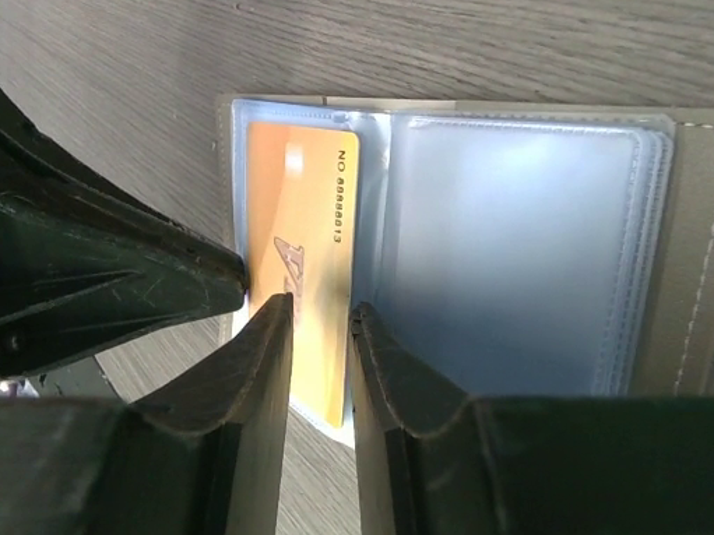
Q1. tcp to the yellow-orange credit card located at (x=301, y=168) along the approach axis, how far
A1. 3.8 cm along the approach axis.

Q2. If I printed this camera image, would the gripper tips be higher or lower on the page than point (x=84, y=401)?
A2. The gripper tips are higher in the camera image.

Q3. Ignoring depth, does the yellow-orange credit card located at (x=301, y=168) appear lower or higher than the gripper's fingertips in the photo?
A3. The yellow-orange credit card located at (x=301, y=168) is higher in the photo.

